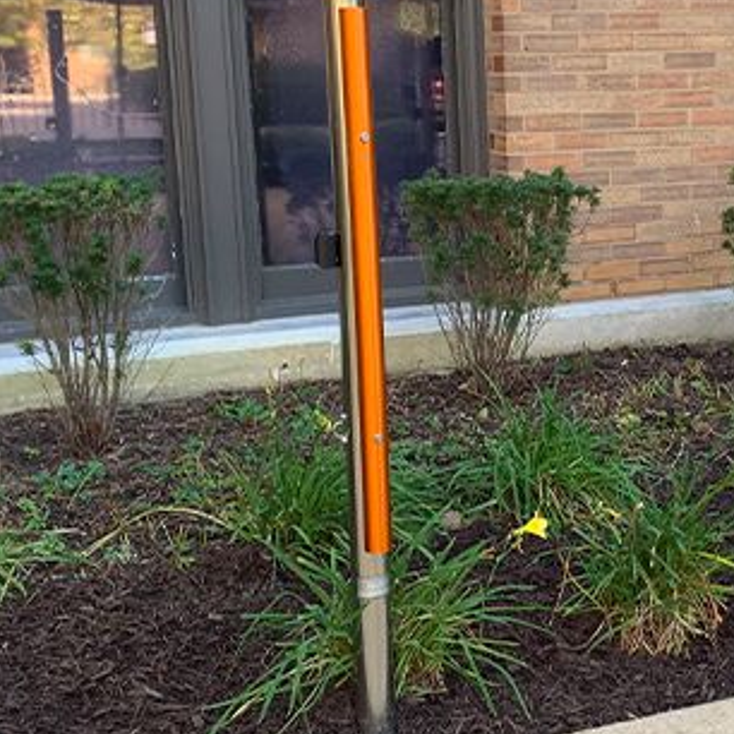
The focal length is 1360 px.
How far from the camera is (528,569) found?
3944 mm

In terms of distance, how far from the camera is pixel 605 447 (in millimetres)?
4614

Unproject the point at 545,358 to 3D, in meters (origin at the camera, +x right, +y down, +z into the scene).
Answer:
(0.81, -0.04, 6.13)

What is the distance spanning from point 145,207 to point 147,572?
149 centimetres

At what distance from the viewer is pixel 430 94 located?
641cm

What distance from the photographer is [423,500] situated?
425 cm

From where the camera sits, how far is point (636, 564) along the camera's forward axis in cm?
359

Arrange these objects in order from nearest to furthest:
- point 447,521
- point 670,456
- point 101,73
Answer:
point 447,521 → point 670,456 → point 101,73

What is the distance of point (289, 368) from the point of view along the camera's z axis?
587 centimetres

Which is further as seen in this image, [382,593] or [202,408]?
[202,408]

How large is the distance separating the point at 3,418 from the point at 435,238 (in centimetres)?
186

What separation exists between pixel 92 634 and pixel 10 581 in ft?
1.18

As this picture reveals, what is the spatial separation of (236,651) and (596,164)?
359cm

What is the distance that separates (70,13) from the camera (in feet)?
19.2

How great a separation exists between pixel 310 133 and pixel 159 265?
2.97 ft

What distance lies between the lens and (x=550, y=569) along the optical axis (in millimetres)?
3957

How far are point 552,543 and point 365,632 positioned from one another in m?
1.13

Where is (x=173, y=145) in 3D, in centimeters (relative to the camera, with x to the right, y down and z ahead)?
(-84, -98, 605)

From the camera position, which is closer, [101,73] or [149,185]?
[149,185]

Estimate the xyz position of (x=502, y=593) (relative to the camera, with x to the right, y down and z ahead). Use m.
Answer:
(0.38, 0.63, 3.80)

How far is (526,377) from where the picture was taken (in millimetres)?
5776

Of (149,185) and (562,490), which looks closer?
(562,490)

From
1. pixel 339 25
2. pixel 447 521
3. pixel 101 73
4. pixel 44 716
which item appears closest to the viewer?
pixel 339 25
